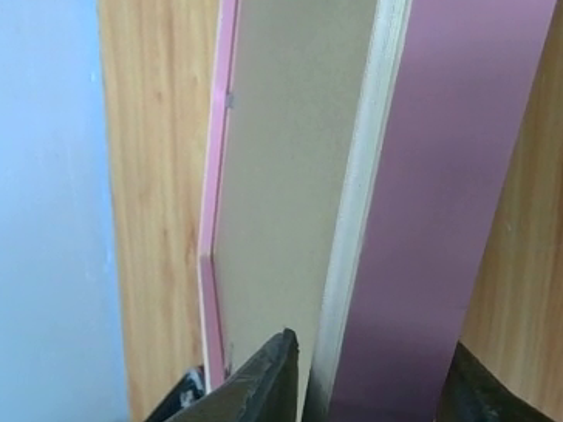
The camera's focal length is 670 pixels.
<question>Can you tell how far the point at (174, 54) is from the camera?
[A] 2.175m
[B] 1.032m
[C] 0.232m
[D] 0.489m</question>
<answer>[D]</answer>
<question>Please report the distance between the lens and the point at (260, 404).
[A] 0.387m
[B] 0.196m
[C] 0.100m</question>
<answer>[C]</answer>
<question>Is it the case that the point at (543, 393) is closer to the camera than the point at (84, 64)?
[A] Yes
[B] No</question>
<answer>[A]</answer>
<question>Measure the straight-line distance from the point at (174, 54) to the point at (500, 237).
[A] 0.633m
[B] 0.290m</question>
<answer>[B]</answer>
